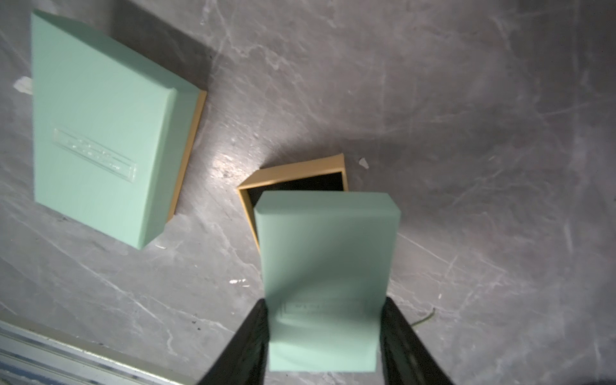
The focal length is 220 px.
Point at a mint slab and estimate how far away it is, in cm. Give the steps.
Pixel: (334, 271)
Edges: (263, 280), (388, 281)
Span in the image = sqrt((388 - 263)**2 + (281 - 280)**2) = 125 px
Real span ~ 4.8 cm
Distance = focal length * real span / span in the image = 220 * 4.8 / 125 = 8.4 cm
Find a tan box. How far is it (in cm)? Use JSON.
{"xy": [289, 178], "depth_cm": 9.5}
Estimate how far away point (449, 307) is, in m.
0.145
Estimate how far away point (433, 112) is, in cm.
10.3
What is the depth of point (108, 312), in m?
0.171
